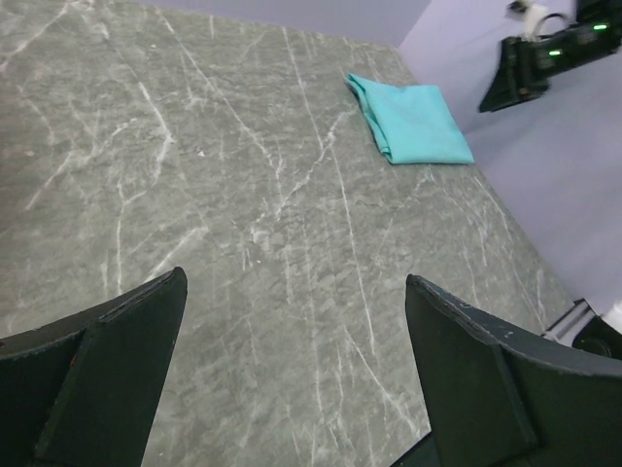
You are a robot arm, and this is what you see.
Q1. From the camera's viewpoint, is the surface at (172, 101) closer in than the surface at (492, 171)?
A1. yep

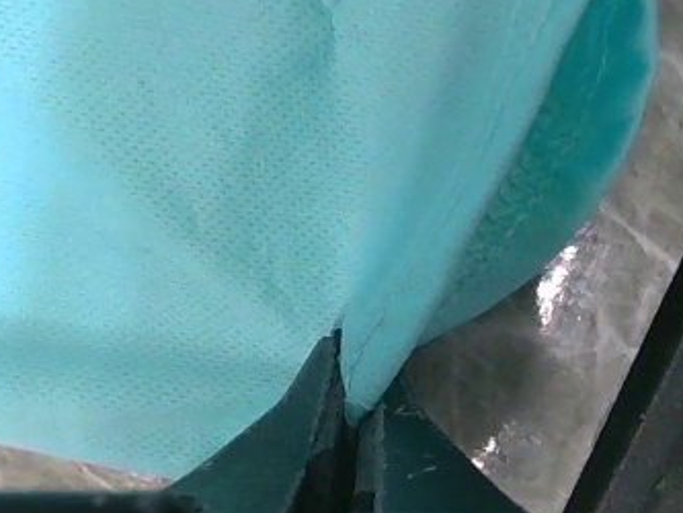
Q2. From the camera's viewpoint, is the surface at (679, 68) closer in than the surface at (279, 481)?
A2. nope

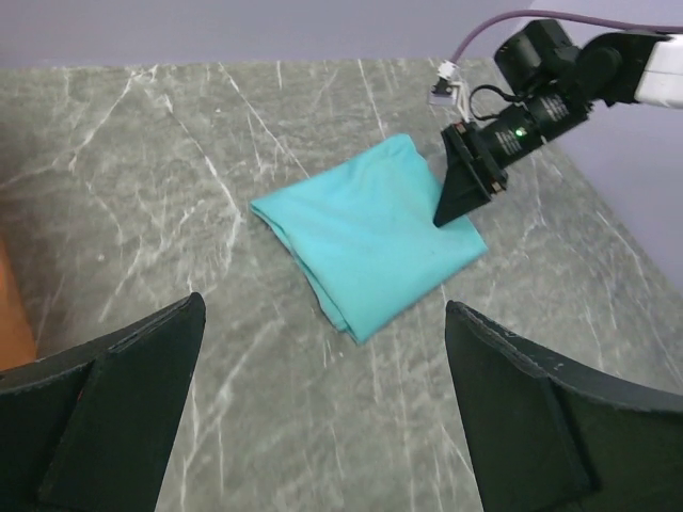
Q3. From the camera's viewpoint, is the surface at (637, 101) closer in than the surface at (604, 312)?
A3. yep

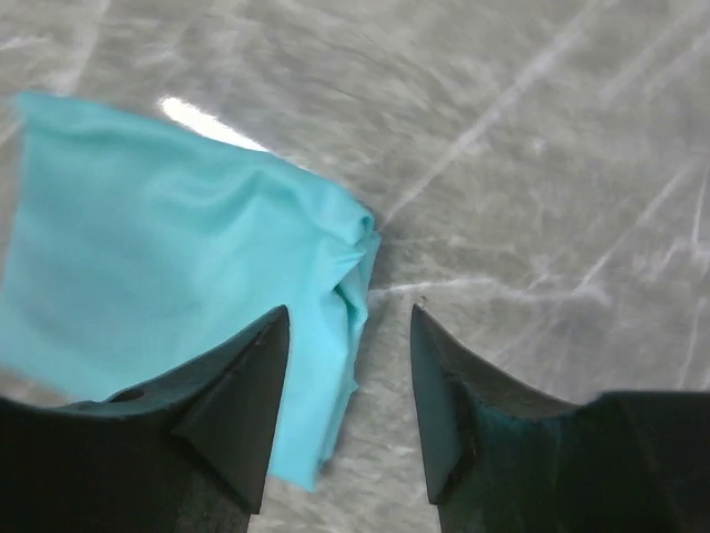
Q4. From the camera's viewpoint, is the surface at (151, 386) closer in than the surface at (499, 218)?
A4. yep

